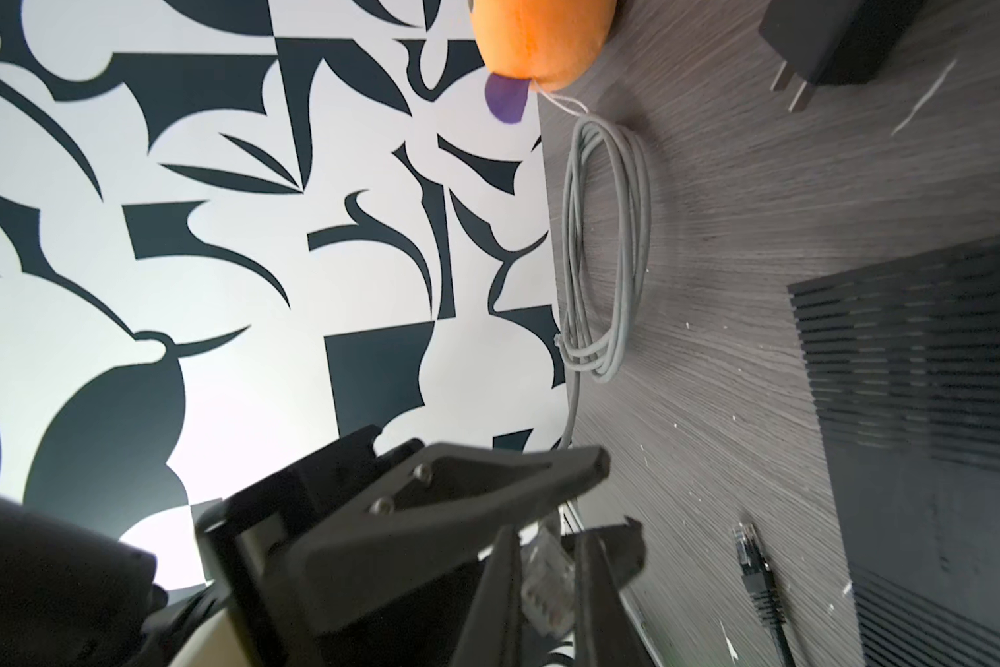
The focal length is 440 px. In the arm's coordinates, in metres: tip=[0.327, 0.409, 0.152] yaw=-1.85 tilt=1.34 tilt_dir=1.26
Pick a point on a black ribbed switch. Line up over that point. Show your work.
Black ribbed switch: pixel (979, 414)
Where the gripper would land: (932, 461)
Gap right in the picture ≈ 0.004 m
Gap up in the picture ≈ 0.018 m
Picture right, in the arm's axes = (cos(yaw), sin(yaw)) = (cos(-1.85), sin(-1.85)) = (-0.276, -0.961)
Picture up, in the arm's axes = (-sin(yaw), cos(yaw)) = (0.961, -0.276)
Move = gap right · picture right + gap up · picture up = 0.004 · (-0.276, -0.961) + 0.018 · (0.961, -0.276) = (0.016, -0.009) m
Target = tip + move = (0.327, 0.409) + (0.016, -0.009) = (0.343, 0.400) m
Length of the move = √(0.016² + (-0.009)²) = 0.018 m
Lined up already (within 0.02 m)? 0.018 < 0.02, so yes
